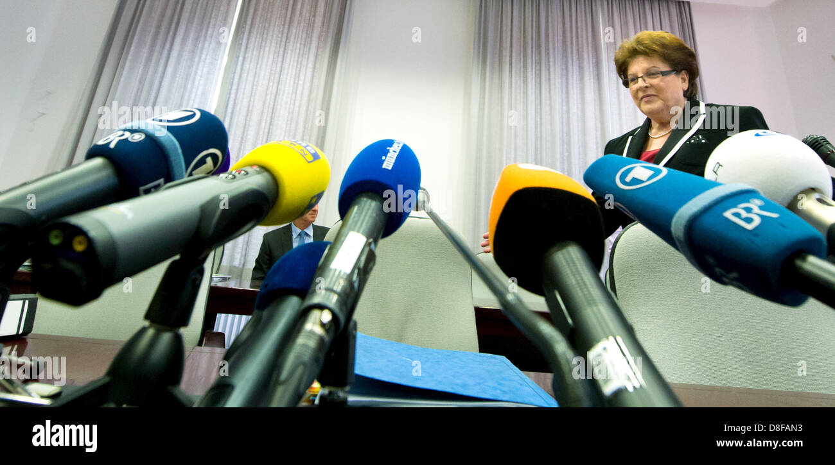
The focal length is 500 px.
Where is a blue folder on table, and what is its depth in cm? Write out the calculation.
Pixel: (441, 373)
Edge pixels: (356, 362), (556, 401)
Apparent size = sqrt((556 - 356)^2 + (401 - 362)^2) = 204 px
Real size ≈ 25.1 cm
Distance from the camera = focal length * real size / apparent size = 500 * 25.1 / 204 = 61.5 cm
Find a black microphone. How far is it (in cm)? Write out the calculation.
Pixel: (175, 220)
Edge pixels: (35, 273), (325, 163)
Apparent size = sqrt((325 - 35)^2 + (273 - 163)^2) = 310 px
Real size ≈ 18.2 cm
Distance from the camera = focal length * real size / apparent size = 500 * 18.2 / 310 = 29.4 cm
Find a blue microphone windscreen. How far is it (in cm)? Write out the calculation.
Pixel: (711, 223)
Edge pixels: (589, 167), (821, 256)
Apparent size = sqrt((821 - 589)^2 + (256 - 167)^2) = 248 px
Real size ≈ 14.4 cm
Distance from the camera = focal length * real size / apparent size = 500 * 14.4 / 248 = 29.0 cm
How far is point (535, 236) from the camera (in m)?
0.362
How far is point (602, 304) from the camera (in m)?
0.283
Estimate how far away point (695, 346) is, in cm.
83.6
